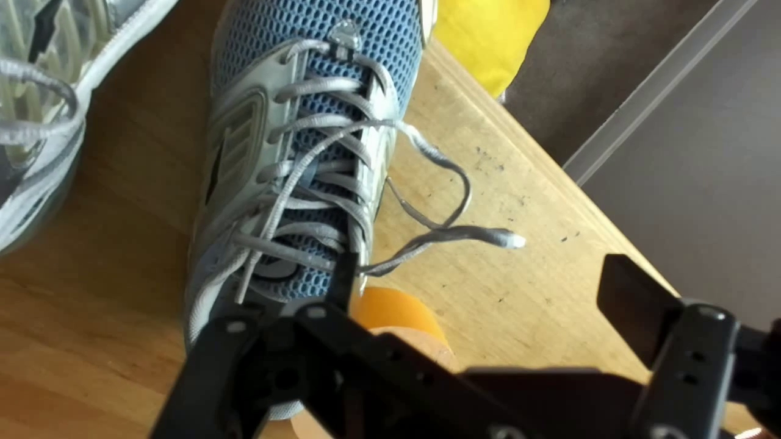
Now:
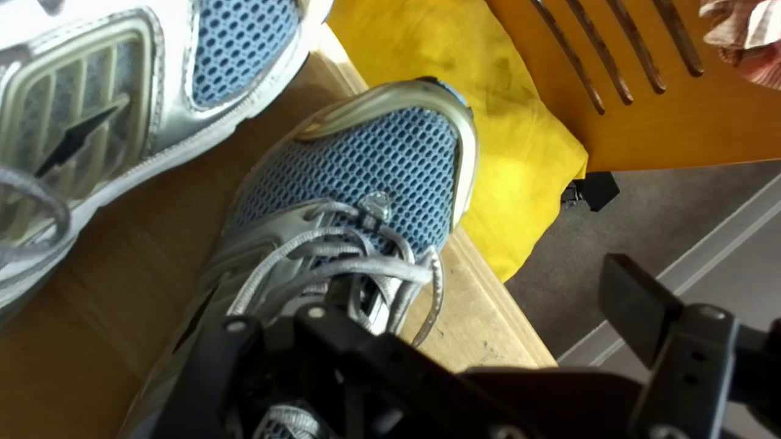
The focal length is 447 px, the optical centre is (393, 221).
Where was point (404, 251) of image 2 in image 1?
[380, 75]
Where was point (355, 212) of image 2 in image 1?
[326, 46]
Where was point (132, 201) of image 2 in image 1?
[118, 81]
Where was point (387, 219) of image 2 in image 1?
[358, 47]
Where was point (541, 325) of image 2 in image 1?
[547, 132]
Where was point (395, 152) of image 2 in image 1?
out of view
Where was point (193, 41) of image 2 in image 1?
out of view
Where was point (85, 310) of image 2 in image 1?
[119, 189]
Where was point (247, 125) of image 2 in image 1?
out of view
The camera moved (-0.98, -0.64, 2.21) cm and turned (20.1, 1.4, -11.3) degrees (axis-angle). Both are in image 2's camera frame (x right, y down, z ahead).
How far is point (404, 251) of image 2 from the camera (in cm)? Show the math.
Match in image 1: (380, 75)
Lens distortion: small
Corrected for the turn = (380, 75) rotated by (-20.1, -1.4, 11.3) degrees = (382, 235)
Shift in x = 382 - 404 = -22 px
Pixels from centre = 382 - 393 = -11 px
Depth = (focal length * move right - pixels from centre * move ahead) / shift = (447 * (-0.98) - (-11) * 2.21) / (-22) = (-438.06 - (-24.31)) / (-22) = -413.75 / (-22) = 18.8 cm
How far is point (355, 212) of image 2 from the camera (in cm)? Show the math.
Match in image 1: (326, 46)
Lens distortion: small
Corrected for the turn = (326, 46) rotated by (-20.1, -1.4, 11.3) degrees = (338, 200)
Shift in x = 338 - 355 = -17 px
Pixels from centre = 338 - 393 = -55 px
Depth = (focal length * move right - pixels from centre * move ahead) / shift = (447 * (-0.98) - (-55) * 2.21) / (-17) = (-438.06 - (-121.55)) / (-17) = -316.51 / (-17) = 18.6 cm
